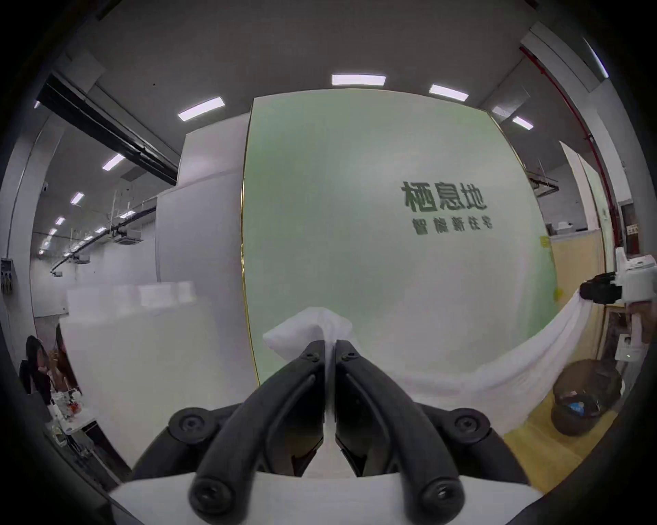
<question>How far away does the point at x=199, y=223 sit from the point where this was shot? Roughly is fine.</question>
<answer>Approximately 38 centimeters.</answer>
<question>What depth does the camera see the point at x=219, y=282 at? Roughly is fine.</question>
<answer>Approximately 37 centimeters.</answer>
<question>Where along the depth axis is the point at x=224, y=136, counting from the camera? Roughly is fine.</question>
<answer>Approximately 44 centimeters.</answer>
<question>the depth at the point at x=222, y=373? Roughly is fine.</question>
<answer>Approximately 34 centimeters.</answer>
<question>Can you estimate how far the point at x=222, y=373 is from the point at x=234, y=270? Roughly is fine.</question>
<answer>Approximately 23 centimeters.</answer>
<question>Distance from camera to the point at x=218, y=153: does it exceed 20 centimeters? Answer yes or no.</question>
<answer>Yes.</answer>
